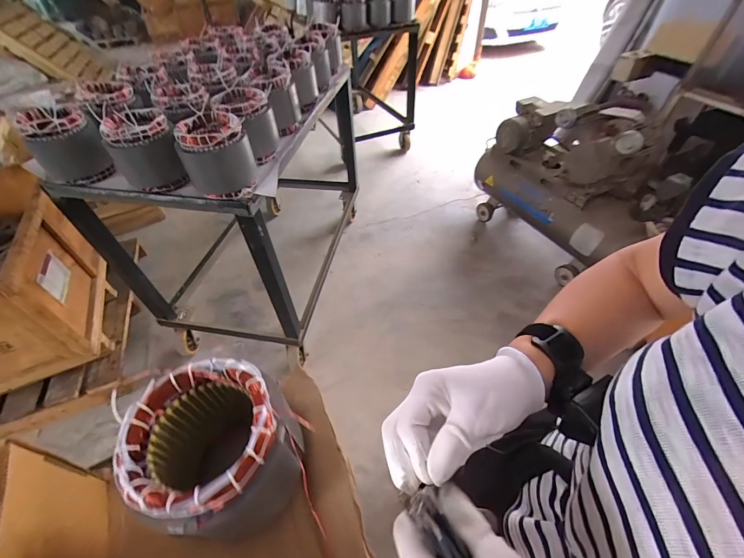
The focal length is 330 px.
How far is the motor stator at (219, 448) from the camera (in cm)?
36.4
